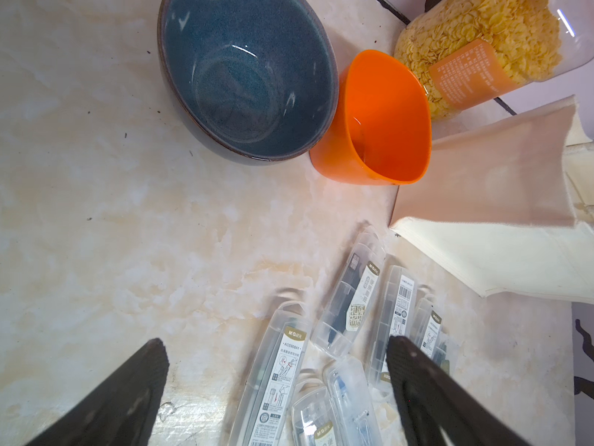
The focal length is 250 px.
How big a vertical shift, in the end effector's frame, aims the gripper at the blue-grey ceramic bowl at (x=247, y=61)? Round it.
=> 10 centimeters up
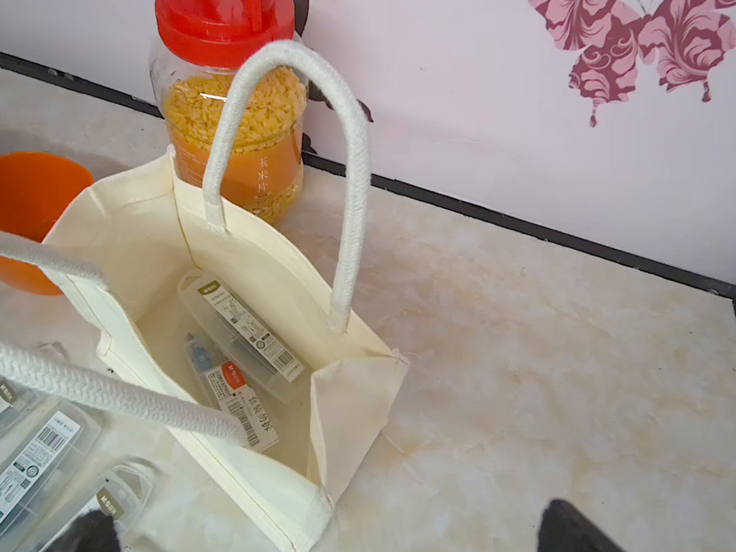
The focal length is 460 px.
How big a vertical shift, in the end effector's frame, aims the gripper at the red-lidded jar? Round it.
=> 10 centimeters up
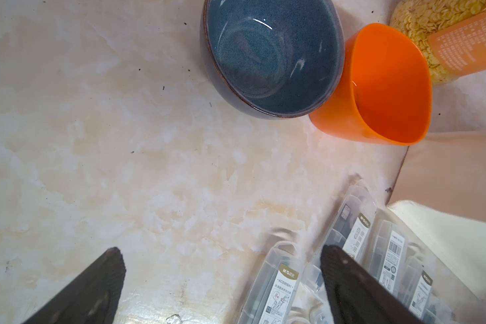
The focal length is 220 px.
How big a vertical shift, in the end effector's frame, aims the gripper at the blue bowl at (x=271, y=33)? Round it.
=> 7 centimeters up
